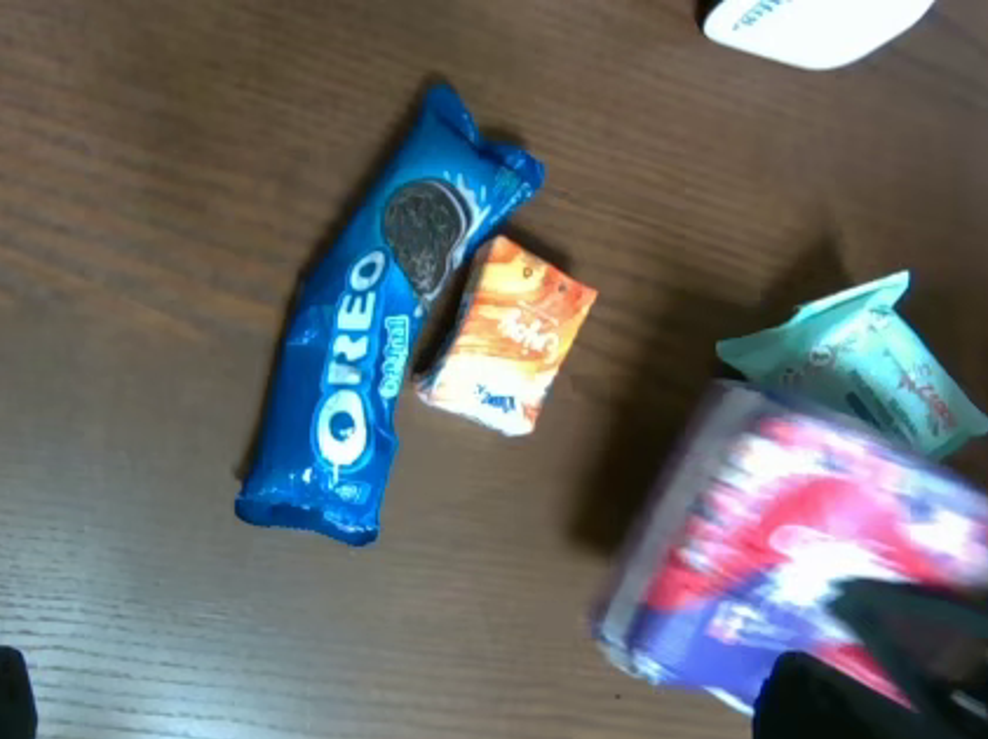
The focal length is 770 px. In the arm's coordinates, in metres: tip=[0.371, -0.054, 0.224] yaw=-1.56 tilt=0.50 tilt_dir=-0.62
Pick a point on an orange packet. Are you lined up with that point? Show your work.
Orange packet: pixel (522, 313)
Spot straight below the gripper: (215, 473)
Gap right in the picture ≈ 0.121 m
Gap up in the picture ≈ 0.068 m
Picture right, in the arm's axes = (cos(yaw), sin(yaw)) = (cos(-1.56), sin(-1.56)) = (0.011, -1.000)
Picture up, in the arm's axes = (-sin(yaw), cos(yaw)) = (1.000, 0.011)
Move = gap right × picture right + gap up × picture up = 0.121 × (0.011, -1.000) + 0.068 × (1.000, 0.011) = (0.069, -0.120) m
Target = tip + move = (0.371, -0.054) + (0.069, -0.120) = (0.440, -0.174) m
Length of the move = √(0.069² + (-0.120)²) = 0.138 m
Lined up (within 0.02 m)? 0.138 ≥ 0.02, so no
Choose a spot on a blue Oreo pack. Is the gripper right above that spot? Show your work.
Blue Oreo pack: pixel (456, 184)
Spot straight below the gripper: (215, 473)
Gap right in the picture ≈ 0.091 m
Gap up in the picture ≈ 0.118 m
Picture right, in the arm's axes = (cos(yaw), sin(yaw)) = (cos(-1.56), sin(-1.56)) = (0.011, -1.000)
Picture up, in the arm's axes = (-sin(yaw), cos(yaw)) = (1.000, 0.011)
Move = gap right × picture right + gap up × picture up = 0.091 × (0.011, -1.000) + 0.118 × (1.000, 0.011) = (0.119, -0.090) m
Target = tip + move = (0.371, -0.054) + (0.119, -0.090) = (0.490, -0.144) m
Length of the move = √(0.119² + (-0.090)²) = 0.149 m
Lined up (within 0.02 m)? 0.149 ≥ 0.02, so no
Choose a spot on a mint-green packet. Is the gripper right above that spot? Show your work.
Mint-green packet: pixel (846, 355)
Spot straight below the gripper: (215, 473)
Gap right in the picture ≈ 0.285 m
Gap up in the picture ≈ 0.053 m
Picture right, in the arm's axes = (cos(yaw), sin(yaw)) = (cos(-1.56), sin(-1.56)) = (0.011, -1.000)
Picture up, in the arm's axes = (-sin(yaw), cos(yaw)) = (1.000, 0.011)
Move = gap right × picture right + gap up × picture up = 0.285 × (0.011, -1.000) + 0.053 × (1.000, 0.011) = (0.056, -0.284) m
Target = tip + move = (0.371, -0.054) + (0.056, -0.284) = (0.427, -0.338) m
Length of the move = √(0.056² + (-0.284)²) = 0.289 m
Lined up (within 0.02 m)? 0.289 ≥ 0.02, so no
